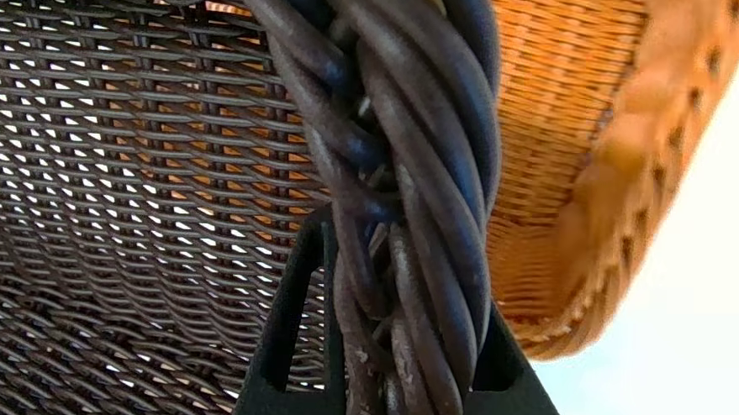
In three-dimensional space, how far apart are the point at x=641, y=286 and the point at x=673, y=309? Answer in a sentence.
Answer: As the crow flies, the point at x=641, y=286 to the point at x=673, y=309 is 1.9 cm.
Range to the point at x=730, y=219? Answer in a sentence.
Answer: From the look of it, the point at x=730, y=219 is 28.1 cm from the camera.
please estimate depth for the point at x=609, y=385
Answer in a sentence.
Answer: The point at x=609, y=385 lies at roughly 31.0 cm from the camera.
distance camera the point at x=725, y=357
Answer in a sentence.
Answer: From where the picture was taken, the point at x=725, y=357 is about 28.5 cm away.
